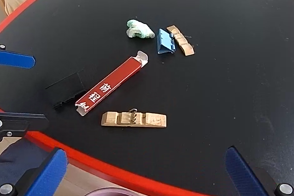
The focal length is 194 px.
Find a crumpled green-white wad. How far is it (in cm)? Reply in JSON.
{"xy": [140, 29], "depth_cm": 23.3}
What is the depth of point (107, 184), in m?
0.58
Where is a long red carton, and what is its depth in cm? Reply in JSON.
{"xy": [110, 85], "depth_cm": 18.6}
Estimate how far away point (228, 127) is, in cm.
16.5
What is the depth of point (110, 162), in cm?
15.6
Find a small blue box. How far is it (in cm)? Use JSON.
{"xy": [165, 42], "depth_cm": 22.4}
